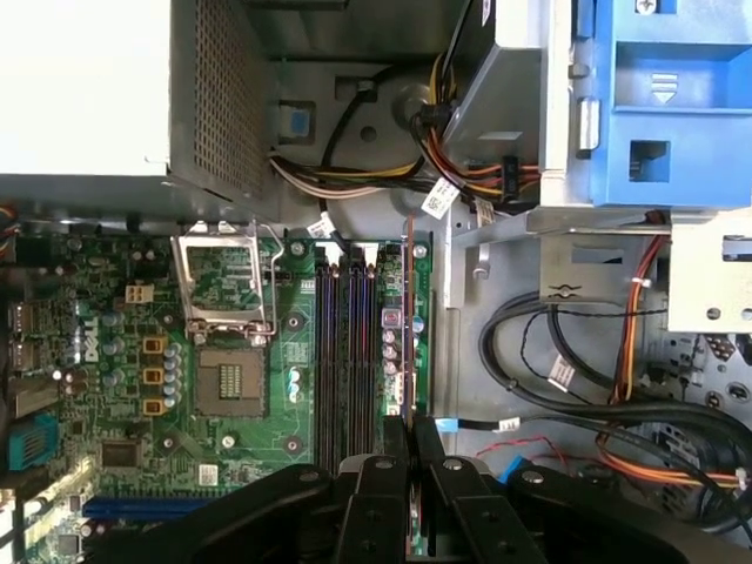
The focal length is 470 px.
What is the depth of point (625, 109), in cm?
11.8
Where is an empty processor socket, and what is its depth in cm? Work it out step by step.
Location: (229, 382)
Edges: (196, 382), (263, 382)
Size in the image = 263 - 196 = 67 px
Physical size ≈ 4.0 cm
Depth = focal length * physical size / size in the image = 470 * 4.0 / 67 = 28.1 cm
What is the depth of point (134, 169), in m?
0.13
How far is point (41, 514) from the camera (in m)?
0.28
